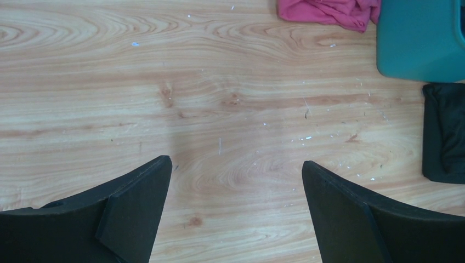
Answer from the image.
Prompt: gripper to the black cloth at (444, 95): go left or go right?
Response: right

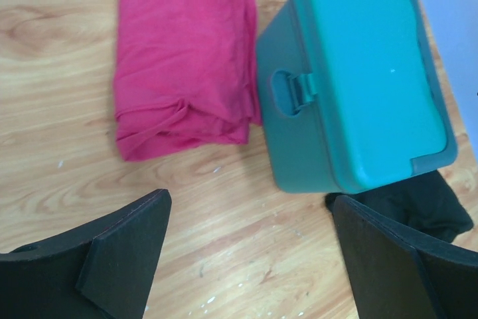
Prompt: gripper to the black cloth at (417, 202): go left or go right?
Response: right

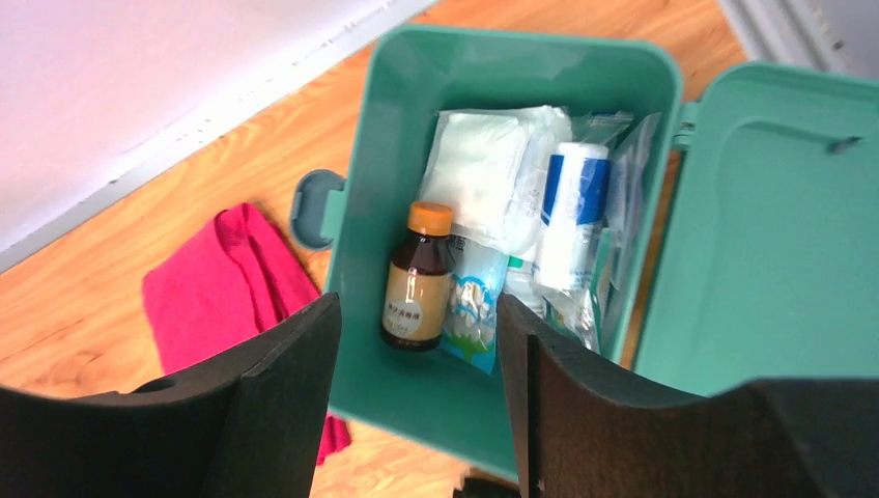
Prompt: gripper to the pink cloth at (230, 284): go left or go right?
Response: left

